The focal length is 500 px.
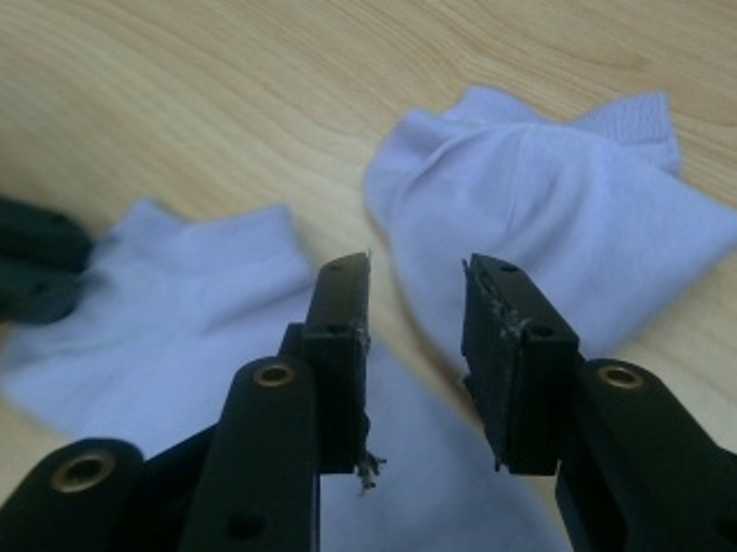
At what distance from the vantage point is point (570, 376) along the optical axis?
7.3cm

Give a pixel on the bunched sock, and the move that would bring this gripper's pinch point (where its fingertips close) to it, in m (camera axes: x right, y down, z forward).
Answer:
(558, 231), offset (0.045, -0.021, 0.027)

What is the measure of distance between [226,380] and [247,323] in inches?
0.69

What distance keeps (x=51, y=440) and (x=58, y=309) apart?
0.038 meters

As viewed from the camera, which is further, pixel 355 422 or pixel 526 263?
pixel 526 263

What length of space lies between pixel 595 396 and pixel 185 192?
15.5cm

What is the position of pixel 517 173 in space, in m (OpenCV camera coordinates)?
(0.045, -0.031, 0.151)

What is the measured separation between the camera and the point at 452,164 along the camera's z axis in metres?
0.158

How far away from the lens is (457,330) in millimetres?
139

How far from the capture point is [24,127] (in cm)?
19.8

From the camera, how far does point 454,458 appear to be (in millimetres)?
133

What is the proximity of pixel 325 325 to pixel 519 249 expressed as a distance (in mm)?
80

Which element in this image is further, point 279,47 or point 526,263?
point 279,47

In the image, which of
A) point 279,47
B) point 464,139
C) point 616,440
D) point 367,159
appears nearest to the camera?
point 616,440

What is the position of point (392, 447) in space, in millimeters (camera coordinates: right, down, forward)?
(7, 46, 134)

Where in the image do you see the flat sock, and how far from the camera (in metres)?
(192, 334), 0.149 metres

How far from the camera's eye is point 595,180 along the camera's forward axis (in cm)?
14.3

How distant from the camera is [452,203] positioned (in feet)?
0.510

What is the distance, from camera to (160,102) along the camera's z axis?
7.79 inches
